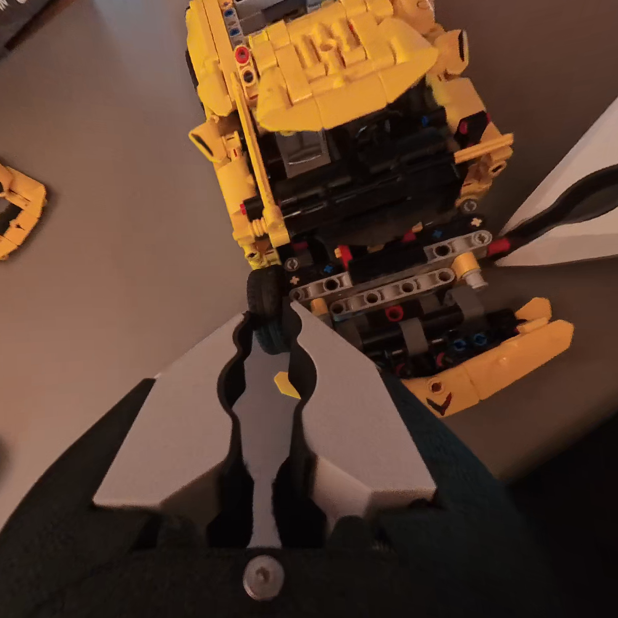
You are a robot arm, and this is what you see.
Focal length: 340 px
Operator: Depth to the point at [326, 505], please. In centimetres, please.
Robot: ~6.9 centimetres
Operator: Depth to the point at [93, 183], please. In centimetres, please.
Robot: ~24.0 centimetres
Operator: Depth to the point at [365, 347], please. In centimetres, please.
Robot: ~14.2 centimetres
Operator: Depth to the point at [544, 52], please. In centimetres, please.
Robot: ~22.5 centimetres
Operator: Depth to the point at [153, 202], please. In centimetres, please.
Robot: ~22.7 centimetres
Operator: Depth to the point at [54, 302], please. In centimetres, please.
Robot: ~21.0 centimetres
